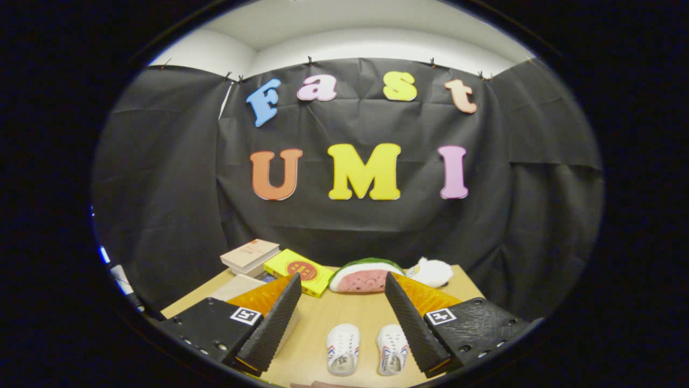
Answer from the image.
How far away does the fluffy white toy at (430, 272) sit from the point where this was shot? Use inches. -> 20.1 in
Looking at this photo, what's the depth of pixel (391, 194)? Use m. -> 0.751 m
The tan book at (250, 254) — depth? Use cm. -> 60.4 cm
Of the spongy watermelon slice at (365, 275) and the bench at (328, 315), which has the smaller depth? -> The bench
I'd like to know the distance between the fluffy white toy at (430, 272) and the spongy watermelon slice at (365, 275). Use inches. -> 9.2 in
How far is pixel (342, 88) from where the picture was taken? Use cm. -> 73.0 cm
